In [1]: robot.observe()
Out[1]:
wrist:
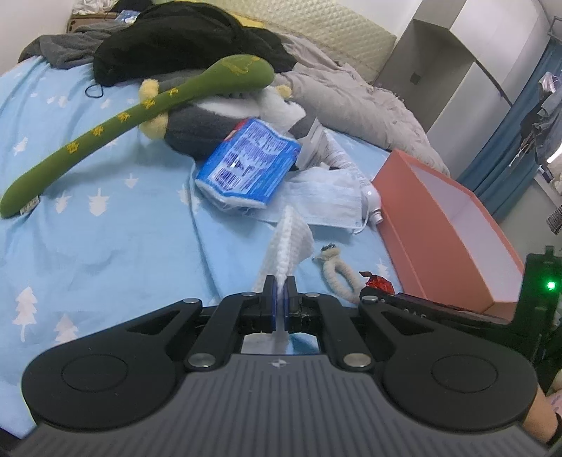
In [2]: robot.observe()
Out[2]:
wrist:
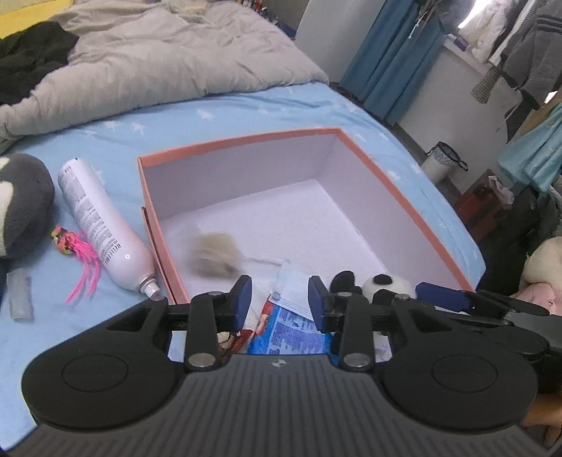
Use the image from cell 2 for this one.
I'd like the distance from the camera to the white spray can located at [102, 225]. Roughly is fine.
~25 cm

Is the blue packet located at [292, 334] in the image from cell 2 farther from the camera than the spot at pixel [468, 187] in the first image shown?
Nope

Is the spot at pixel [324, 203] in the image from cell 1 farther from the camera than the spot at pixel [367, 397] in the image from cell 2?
Yep

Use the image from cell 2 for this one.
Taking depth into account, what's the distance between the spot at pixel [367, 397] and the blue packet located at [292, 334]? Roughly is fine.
~23 cm

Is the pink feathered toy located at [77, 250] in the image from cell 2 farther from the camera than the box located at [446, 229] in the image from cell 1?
Nope

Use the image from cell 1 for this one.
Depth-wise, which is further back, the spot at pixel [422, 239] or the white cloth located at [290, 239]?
The spot at pixel [422, 239]

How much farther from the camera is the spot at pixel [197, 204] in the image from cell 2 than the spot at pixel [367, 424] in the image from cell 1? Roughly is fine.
31 cm

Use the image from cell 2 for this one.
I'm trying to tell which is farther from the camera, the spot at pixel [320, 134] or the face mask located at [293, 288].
The spot at pixel [320, 134]

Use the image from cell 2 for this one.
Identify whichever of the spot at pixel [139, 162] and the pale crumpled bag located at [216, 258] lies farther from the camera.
The pale crumpled bag located at [216, 258]

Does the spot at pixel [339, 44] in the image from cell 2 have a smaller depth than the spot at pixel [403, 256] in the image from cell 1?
Nope

